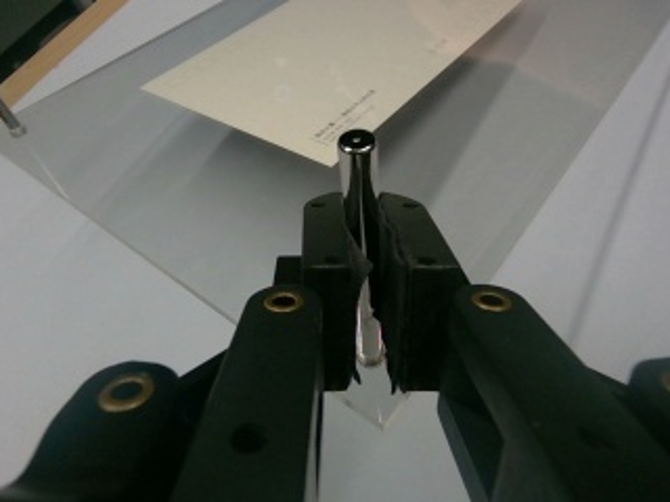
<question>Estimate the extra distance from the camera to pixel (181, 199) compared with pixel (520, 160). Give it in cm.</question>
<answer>4.1 centimetres.</answer>
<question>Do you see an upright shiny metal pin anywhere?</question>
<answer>Yes.</answer>
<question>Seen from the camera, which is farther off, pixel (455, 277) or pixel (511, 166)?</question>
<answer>Pixel (511, 166).</answer>
